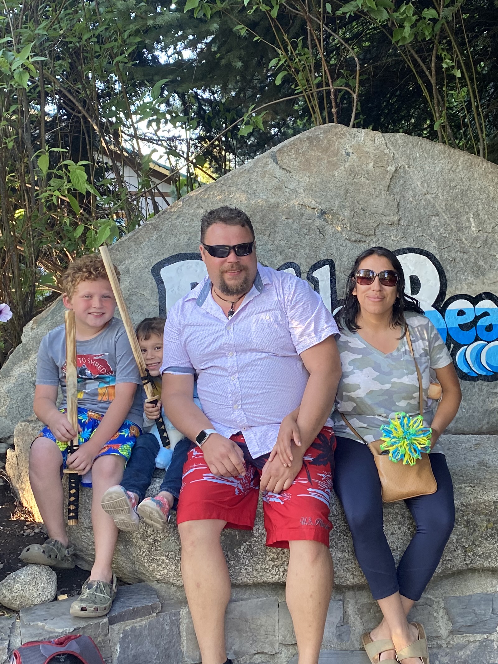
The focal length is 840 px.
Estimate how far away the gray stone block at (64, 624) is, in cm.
280.7
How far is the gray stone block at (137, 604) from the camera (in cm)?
291.8
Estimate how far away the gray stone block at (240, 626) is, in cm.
298.8
